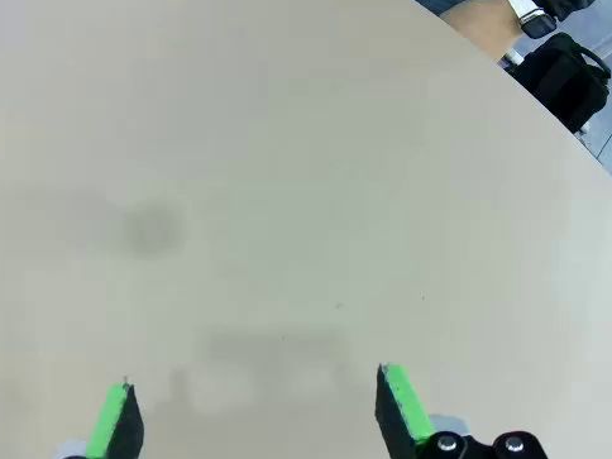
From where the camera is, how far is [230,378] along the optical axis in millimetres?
242

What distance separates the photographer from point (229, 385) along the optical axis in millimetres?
242

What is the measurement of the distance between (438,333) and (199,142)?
7.33 inches

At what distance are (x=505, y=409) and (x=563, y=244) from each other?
0.129 meters

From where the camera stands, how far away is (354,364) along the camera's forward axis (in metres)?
0.259

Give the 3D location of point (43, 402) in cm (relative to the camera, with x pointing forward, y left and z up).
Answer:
(21.5, 14.6, -9.9)

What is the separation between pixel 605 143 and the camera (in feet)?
4.678

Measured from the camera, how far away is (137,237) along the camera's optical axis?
0.243 metres

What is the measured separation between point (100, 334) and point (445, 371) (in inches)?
8.20

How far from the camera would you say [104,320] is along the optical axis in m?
0.231

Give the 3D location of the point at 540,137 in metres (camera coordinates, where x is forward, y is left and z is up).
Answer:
(0.322, -0.184, 0.071)

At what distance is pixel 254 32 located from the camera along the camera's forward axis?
27.9cm

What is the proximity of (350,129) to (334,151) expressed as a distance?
19 mm

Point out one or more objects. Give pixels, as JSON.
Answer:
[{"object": "wristwatch", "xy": [539, 24]}]

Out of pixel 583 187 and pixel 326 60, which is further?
pixel 583 187

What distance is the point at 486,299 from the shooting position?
28.6cm

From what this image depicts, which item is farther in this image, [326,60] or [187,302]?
[326,60]
